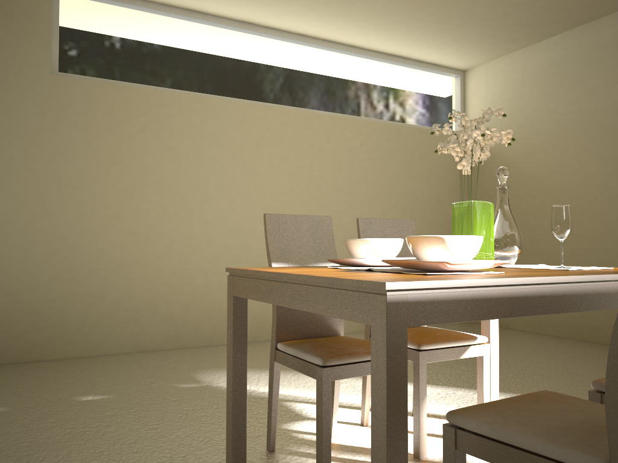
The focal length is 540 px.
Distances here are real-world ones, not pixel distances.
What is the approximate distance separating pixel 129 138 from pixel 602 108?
13.8 ft

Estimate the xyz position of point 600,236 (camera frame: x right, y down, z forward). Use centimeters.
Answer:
(266, 5, 490)

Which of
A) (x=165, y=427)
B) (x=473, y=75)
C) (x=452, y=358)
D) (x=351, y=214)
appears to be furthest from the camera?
(x=473, y=75)

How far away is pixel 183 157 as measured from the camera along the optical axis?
4.63 m

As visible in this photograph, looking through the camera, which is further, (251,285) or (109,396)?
(109,396)

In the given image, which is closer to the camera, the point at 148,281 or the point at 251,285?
the point at 251,285

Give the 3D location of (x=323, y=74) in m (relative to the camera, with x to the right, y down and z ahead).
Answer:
(0.15, -1.61, 5.48)

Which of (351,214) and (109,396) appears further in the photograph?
(351,214)

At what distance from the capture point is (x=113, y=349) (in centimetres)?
431

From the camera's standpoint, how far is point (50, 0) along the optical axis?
4.16 metres

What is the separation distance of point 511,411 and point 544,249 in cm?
457

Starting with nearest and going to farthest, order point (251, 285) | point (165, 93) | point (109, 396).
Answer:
point (251, 285), point (109, 396), point (165, 93)

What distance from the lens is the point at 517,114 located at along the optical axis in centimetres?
573

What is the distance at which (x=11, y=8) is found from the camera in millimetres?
4020

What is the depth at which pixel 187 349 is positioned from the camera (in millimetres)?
4543

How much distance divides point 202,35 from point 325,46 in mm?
1303

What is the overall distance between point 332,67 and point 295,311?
3.85 m

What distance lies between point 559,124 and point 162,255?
400 centimetres

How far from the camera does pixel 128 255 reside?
439 centimetres

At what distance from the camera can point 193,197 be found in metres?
4.66

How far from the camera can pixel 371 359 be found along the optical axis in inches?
47.9

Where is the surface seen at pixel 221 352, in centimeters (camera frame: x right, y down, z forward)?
(-72, 100, 442)

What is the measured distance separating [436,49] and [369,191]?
1.70m
